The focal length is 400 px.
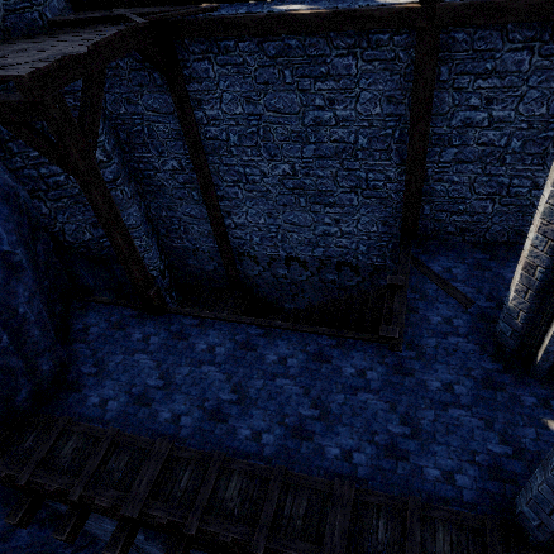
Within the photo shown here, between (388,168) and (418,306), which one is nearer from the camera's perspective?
(418,306)

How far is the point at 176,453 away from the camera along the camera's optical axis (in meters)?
6.75

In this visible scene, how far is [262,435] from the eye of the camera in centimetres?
677

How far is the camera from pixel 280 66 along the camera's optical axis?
26.2ft

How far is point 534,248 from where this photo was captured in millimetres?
5583

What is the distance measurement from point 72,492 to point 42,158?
670 cm

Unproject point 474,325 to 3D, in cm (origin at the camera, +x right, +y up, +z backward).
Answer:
(388, -94, -767)

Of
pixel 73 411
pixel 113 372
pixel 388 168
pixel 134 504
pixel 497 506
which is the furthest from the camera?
pixel 388 168

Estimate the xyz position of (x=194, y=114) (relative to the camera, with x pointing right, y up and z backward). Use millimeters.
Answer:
(-1863, 3738, -9320)

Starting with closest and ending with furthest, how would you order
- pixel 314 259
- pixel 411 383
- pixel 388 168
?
pixel 411 383 < pixel 388 168 < pixel 314 259

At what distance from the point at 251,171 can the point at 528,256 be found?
6.45 meters

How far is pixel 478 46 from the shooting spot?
6677 millimetres

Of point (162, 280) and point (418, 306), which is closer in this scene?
point (418, 306)

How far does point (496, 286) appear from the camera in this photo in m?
8.29

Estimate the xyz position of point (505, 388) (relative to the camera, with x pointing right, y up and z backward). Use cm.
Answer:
(389, -189, -666)

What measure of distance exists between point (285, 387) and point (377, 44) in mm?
6448

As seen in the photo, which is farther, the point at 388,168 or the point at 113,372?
the point at 388,168

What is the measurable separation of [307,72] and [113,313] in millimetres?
6646

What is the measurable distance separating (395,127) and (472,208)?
259 cm

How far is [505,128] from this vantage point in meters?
7.44

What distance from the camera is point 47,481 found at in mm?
6767

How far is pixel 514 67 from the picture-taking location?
22.1 feet

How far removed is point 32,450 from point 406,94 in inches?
365
